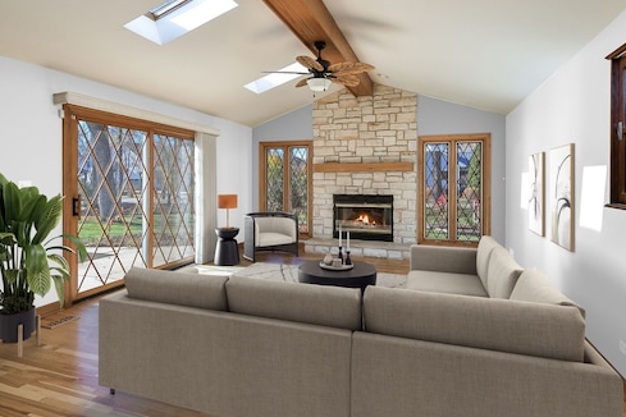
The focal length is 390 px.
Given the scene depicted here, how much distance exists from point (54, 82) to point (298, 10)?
8.43ft

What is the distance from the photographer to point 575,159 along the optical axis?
129 inches

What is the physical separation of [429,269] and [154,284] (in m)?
2.75

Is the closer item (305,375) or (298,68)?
(305,375)

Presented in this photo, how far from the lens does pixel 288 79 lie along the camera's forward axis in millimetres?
5868

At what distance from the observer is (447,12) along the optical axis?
3.11 m

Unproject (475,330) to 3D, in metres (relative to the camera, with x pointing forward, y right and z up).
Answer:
(1.79, 0.72, -0.54)

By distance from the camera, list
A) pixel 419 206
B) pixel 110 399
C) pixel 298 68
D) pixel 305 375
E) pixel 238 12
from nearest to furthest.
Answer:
pixel 305 375 < pixel 110 399 < pixel 238 12 < pixel 298 68 < pixel 419 206

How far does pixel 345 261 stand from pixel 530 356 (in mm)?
2453

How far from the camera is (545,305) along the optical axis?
1749 mm

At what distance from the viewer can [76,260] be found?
163 inches

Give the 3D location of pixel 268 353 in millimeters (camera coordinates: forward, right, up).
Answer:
(2009, -231, -730)

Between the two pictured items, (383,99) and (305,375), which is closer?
(305,375)

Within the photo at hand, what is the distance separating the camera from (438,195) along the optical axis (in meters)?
6.84

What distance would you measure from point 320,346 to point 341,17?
3163 millimetres

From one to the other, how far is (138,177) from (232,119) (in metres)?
2.45

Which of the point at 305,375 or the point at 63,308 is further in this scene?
the point at 63,308

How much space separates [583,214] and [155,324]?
3.22 metres

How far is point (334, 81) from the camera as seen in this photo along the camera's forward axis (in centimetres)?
416

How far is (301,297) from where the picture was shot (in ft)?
6.74

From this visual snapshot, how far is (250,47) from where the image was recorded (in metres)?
4.34

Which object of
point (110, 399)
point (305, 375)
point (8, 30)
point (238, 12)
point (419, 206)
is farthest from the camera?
point (419, 206)

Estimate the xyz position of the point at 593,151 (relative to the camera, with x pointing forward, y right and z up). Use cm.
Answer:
(295, 211, 44)
